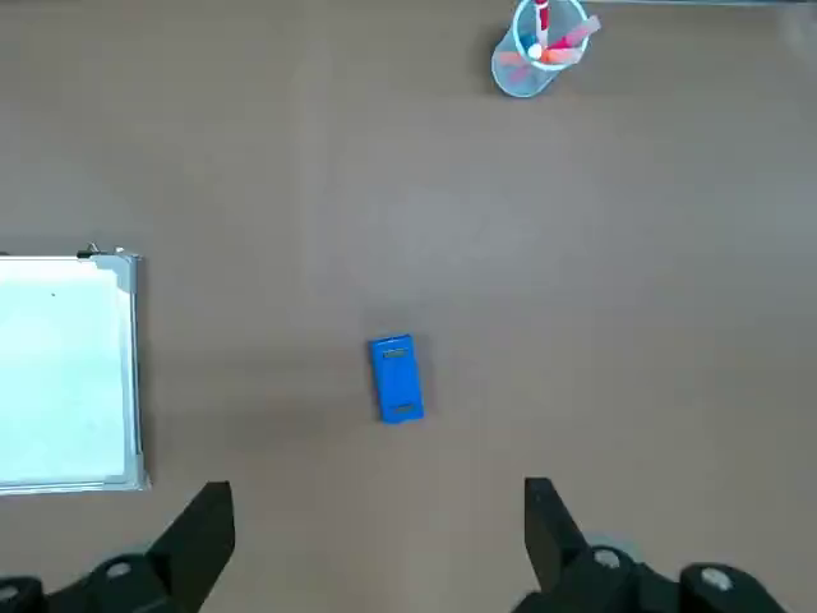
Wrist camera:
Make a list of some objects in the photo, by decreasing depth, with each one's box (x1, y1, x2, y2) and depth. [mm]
- blue whiteboard eraser: [369, 335, 424, 424]; 623 mm
- small whiteboard: [0, 250, 147, 494]; 612 mm
- blue plastic cup: [491, 0, 588, 98]; 611 mm

